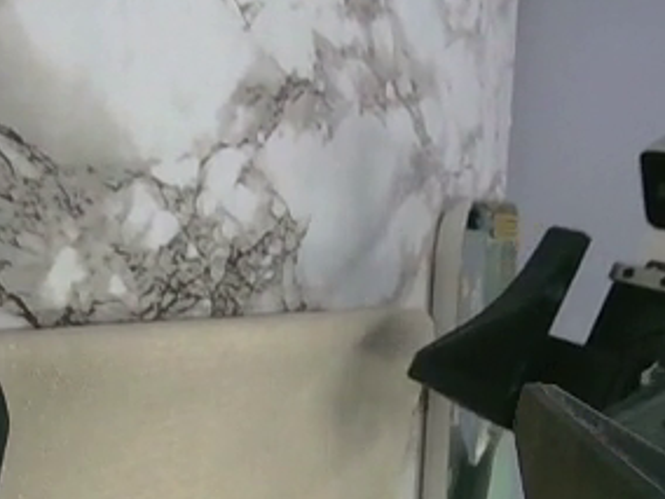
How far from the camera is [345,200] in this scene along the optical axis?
403 mm

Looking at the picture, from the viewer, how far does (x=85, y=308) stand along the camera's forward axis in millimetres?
212

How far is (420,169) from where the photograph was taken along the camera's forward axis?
544 mm

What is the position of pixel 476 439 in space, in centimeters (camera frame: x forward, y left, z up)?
(72.2, -11.3, -15.0)

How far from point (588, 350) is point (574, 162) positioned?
543 millimetres

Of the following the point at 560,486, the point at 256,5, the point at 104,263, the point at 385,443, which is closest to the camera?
the point at 560,486

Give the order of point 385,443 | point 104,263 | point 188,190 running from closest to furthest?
1. point 104,263
2. point 188,190
3. point 385,443

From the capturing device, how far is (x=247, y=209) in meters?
0.300

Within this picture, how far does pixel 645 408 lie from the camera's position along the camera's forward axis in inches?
12.58

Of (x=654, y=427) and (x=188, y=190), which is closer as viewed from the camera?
(x=188, y=190)

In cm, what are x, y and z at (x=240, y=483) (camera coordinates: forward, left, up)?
(30.6, 3.1, -7.9)

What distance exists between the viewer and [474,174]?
732 millimetres

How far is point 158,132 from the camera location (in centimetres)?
24.2

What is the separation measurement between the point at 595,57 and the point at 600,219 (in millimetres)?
162

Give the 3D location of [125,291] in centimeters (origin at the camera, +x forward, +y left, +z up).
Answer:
(22.9, 5.2, -1.1)

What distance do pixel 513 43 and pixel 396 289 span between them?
0.478m

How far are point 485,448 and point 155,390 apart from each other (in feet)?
1.728

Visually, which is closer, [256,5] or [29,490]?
[29,490]

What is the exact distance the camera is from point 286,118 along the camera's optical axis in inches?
13.03

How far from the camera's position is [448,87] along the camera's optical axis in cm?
60.6

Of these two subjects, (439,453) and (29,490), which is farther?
(439,453)

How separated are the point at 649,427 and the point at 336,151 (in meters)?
0.165

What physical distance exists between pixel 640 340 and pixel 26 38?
322 millimetres
